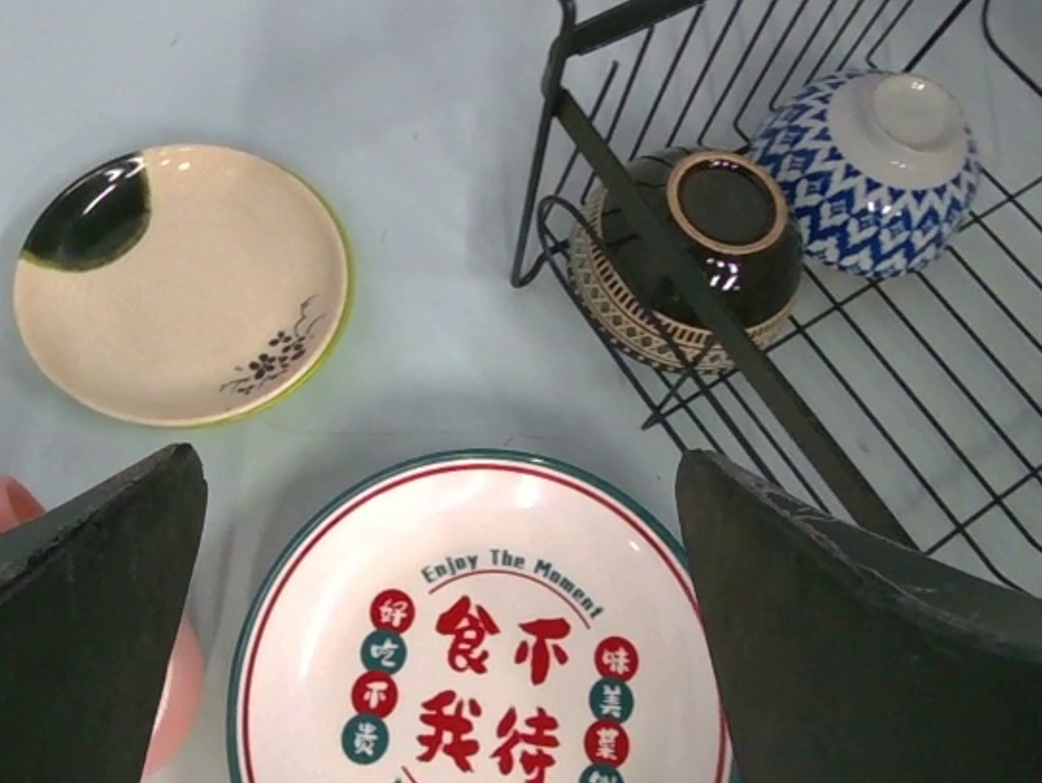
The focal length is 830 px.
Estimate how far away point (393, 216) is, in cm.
44.0
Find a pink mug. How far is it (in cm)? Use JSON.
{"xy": [0, 505], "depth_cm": 27.9}
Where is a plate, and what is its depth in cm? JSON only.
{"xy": [183, 266], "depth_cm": 40.8}
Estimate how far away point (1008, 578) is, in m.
0.383
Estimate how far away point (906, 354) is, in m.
0.424
